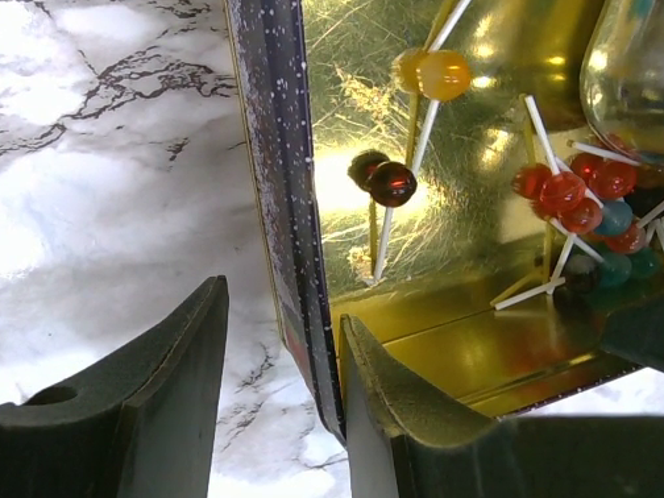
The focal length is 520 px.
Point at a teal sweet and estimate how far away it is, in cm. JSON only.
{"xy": [615, 223], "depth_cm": 19.1}
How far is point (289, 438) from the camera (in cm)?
20.4
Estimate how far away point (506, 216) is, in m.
0.190
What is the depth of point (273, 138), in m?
0.110
